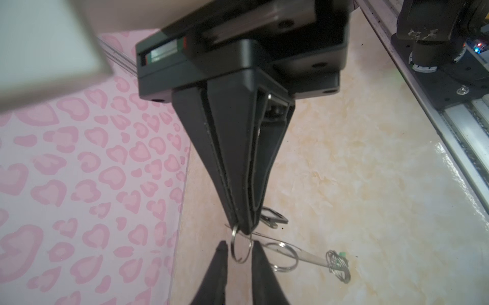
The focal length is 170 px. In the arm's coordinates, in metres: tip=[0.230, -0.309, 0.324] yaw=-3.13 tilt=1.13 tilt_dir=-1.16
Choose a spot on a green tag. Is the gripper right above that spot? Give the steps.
Green tag: pixel (342, 254)
Going straight down, the gripper lands at: (346, 254)
Error right in the picture ~ -0.007 m
Error up in the picture ~ -0.001 m
Picture right, in the arm's axes = (cos(yaw), sin(yaw)) = (cos(-3.13), sin(-3.13)) = (-1.000, -0.012)
Picture up, in the arm's axes = (-sin(yaw), cos(yaw)) = (0.012, -1.000)
Move = error right * picture right + error up * picture up = -0.007 * (-1.000, -0.012) + (-0.001) * (0.012, -1.000) = (0.007, 0.001) m
New position = tip + move = (0.230, -0.309) + (0.007, 0.001) = (0.237, -0.308) m
Distance to move = sqrt(0.007**2 + 0.001**2) = 0.007 m
Lined up (within 0.02 m)? 0.007 < 0.02, so yes
